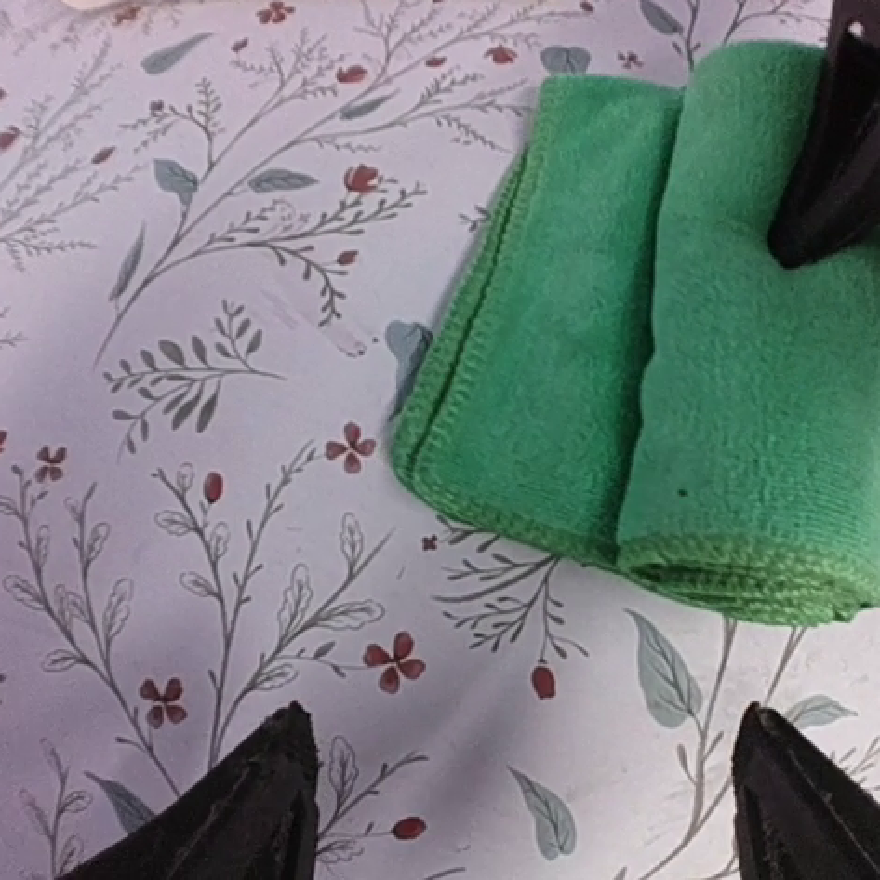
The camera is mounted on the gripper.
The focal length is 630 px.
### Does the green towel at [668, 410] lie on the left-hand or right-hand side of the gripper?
right

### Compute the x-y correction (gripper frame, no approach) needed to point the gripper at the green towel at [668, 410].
right 1.2 in, up 1.3 in

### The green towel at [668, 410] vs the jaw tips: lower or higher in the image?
higher

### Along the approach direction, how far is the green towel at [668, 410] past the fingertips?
2.3 in

